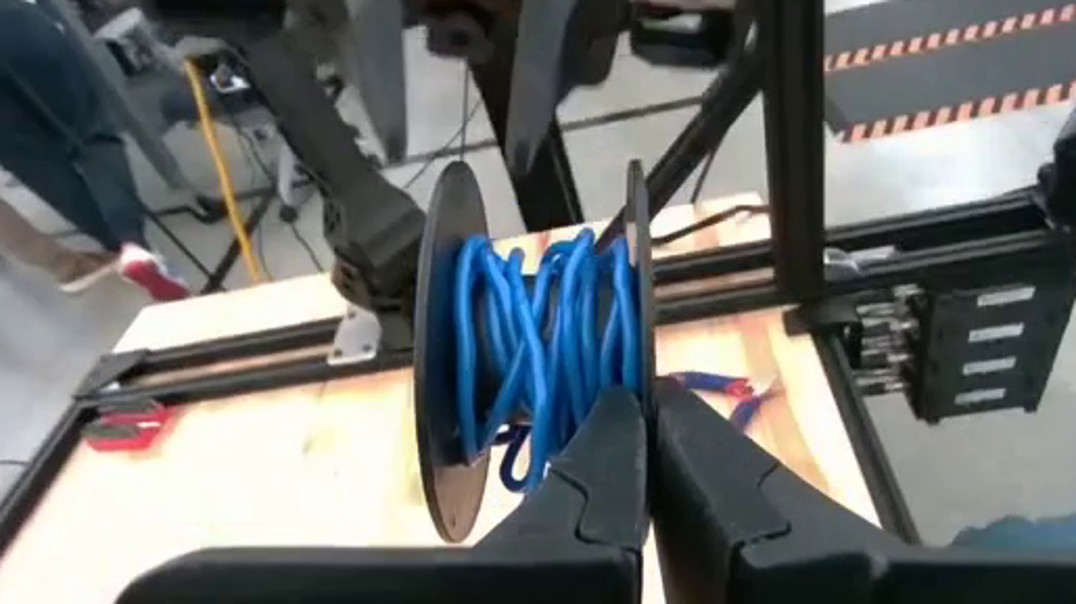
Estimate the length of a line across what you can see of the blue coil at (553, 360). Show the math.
Actual size ≈ 3.2 cm
Endpoints: (456, 363), (639, 359)
Apparent size = √((639 - 456)² + (363 - 359)²) = 183 px
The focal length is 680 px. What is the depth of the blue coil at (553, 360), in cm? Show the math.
Depth = focal length × actual size / apparent size = 680 × 3.2 / 183 = 11.9 cm
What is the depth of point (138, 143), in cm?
248.7
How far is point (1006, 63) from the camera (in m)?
2.210
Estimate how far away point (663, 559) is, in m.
0.089
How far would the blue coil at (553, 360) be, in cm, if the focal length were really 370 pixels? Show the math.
Depth = focal length × actual size / apparent size = 370 × 3.2 / 183 = 6.5 cm
